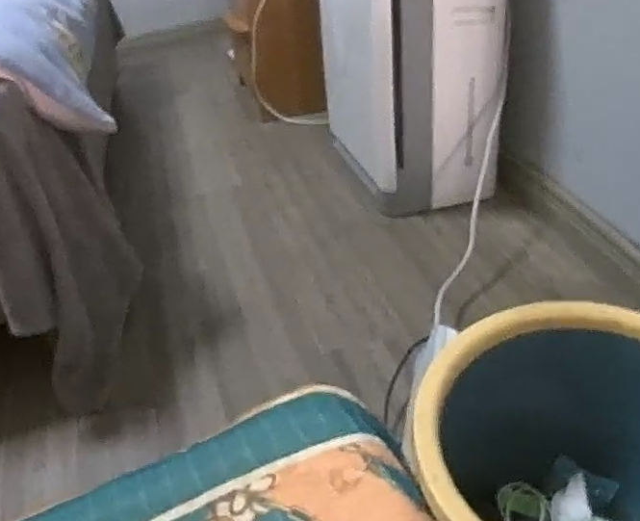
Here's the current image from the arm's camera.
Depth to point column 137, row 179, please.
140.5 centimetres

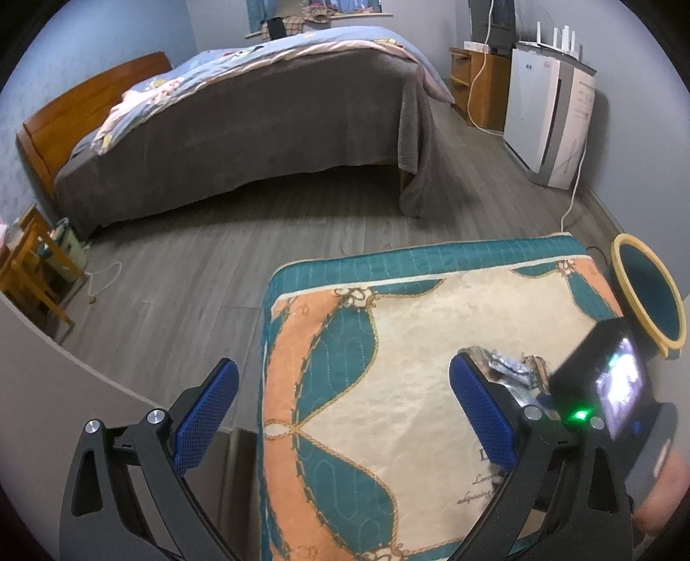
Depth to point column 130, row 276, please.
75.8 centimetres

